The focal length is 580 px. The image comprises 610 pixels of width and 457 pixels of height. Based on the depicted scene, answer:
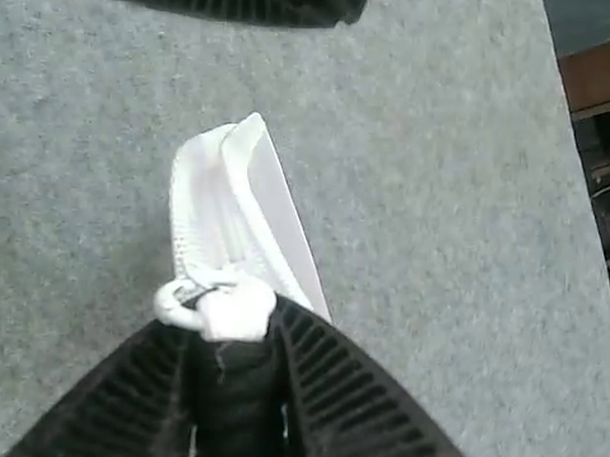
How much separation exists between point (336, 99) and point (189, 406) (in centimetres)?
31.3

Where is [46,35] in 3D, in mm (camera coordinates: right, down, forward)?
(-136, -102, 300)

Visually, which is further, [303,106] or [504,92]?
[504,92]

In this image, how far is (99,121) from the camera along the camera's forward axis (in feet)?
1.016

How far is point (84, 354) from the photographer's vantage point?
0.967ft

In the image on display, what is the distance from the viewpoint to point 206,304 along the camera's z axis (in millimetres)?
115

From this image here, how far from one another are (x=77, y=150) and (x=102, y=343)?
10.2 cm

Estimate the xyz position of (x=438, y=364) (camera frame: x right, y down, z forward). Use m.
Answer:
(0.094, 0.096, 0.412)

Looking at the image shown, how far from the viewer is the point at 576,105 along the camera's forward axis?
1.205 meters

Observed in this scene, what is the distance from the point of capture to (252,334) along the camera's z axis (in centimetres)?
11.2

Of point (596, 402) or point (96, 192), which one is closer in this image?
point (96, 192)

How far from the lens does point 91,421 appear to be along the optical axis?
88 mm

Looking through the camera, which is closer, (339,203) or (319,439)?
(319,439)

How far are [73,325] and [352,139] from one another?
21.2 cm

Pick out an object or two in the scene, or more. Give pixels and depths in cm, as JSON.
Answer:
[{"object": "pouch", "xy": [243, 203], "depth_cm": 13.8}]

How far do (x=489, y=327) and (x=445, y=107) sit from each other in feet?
0.552

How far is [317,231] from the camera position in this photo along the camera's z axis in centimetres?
37.2

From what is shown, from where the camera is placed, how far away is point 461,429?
41.6 centimetres
